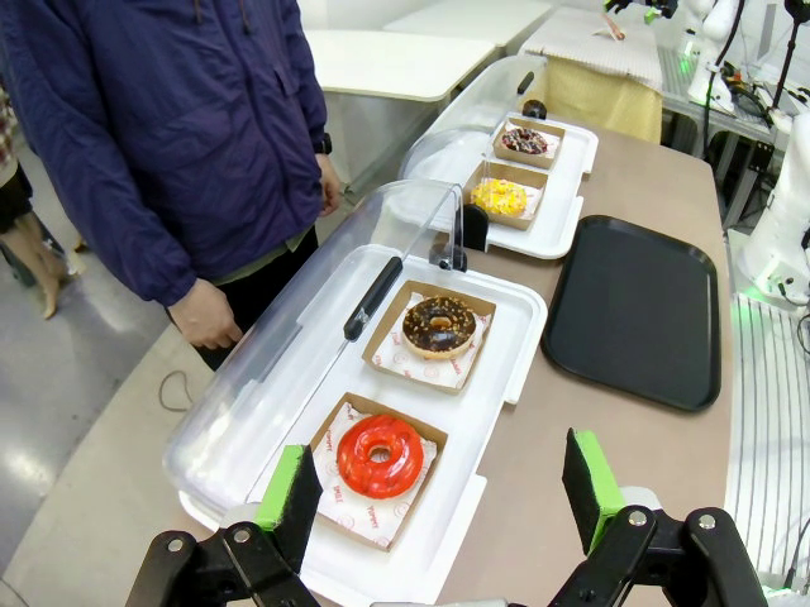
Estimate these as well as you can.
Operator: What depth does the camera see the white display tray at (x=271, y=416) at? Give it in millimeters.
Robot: 534
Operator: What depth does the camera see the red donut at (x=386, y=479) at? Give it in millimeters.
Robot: 442
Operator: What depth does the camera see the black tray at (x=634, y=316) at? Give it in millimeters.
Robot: 612
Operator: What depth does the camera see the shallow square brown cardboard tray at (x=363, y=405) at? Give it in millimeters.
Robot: 512
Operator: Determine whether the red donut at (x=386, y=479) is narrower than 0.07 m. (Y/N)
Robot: N
